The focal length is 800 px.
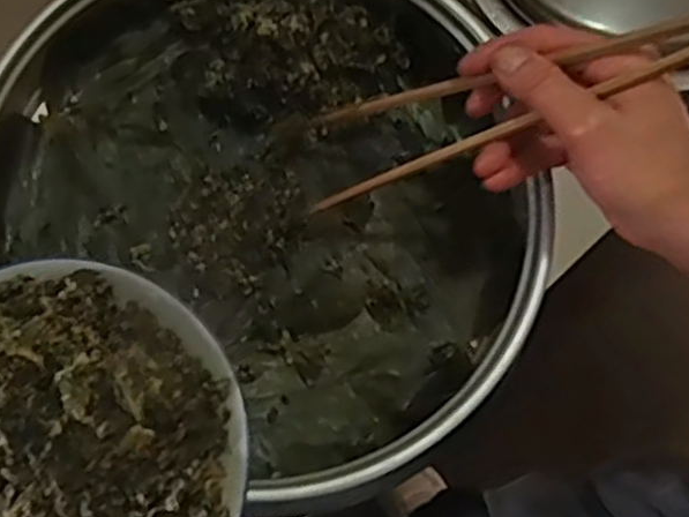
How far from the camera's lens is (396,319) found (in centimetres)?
51.3

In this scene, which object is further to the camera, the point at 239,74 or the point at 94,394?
the point at 239,74

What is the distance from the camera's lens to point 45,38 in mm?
469

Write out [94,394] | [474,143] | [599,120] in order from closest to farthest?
1. [94,394]
2. [599,120]
3. [474,143]

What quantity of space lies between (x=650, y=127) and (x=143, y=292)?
0.251m

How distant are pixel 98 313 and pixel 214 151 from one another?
0.186 m

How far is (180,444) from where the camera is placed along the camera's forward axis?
363 millimetres

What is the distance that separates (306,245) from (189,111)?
0.397 feet

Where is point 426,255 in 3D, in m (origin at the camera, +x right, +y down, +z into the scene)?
(0.048, -0.003, 0.527)

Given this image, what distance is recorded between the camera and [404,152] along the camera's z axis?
0.541 metres

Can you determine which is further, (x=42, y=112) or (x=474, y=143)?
(x=42, y=112)

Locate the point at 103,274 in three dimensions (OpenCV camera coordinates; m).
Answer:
(-0.121, 0.008, 0.385)

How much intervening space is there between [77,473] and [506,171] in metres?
0.263

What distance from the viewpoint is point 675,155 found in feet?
1.309

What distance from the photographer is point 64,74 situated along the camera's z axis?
1.703 ft

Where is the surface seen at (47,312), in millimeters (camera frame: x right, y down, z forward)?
(-142, 26, 365)

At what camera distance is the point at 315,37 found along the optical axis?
1.626 ft

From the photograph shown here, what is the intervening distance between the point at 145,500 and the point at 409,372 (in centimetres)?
21.2

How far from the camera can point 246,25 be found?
1.645 ft

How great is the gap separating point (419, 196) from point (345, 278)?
2.85 inches

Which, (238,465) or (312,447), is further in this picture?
(312,447)

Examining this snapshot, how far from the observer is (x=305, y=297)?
1.662 ft

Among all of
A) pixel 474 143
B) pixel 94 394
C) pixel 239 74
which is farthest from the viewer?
pixel 239 74
